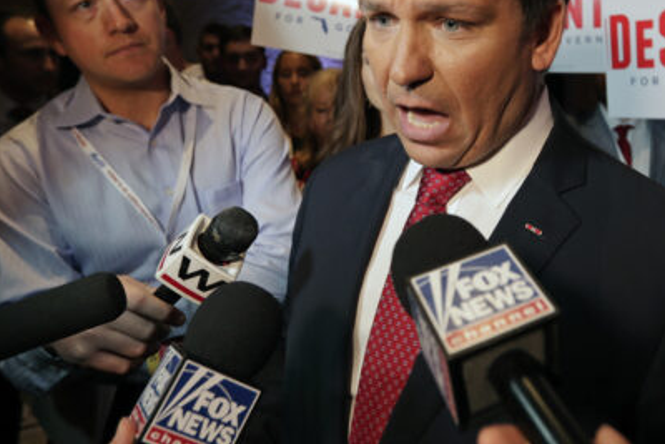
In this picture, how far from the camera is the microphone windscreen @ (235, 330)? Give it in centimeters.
72.6 cm
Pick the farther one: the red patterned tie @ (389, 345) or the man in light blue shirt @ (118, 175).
the man in light blue shirt
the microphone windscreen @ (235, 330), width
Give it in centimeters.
7.9 cm
